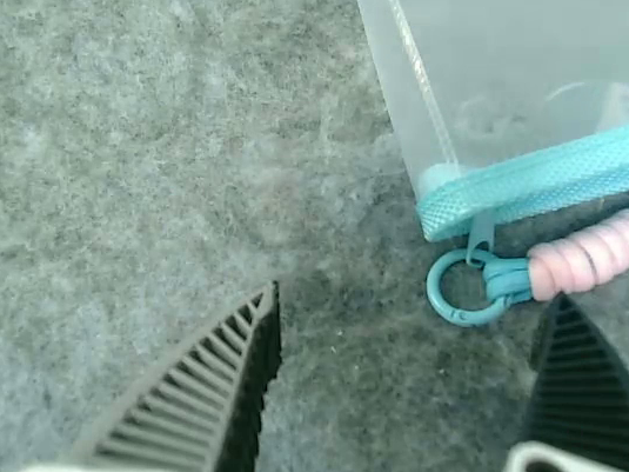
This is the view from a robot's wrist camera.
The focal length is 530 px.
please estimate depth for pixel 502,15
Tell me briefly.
Pixel 502,15 sits about 14.7cm away.
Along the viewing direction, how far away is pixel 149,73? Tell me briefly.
It's about 15.6cm away.
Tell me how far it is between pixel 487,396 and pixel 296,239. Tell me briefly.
Looks like 6.3cm.
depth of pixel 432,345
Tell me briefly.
Pixel 432,345 sits about 13.4cm away.
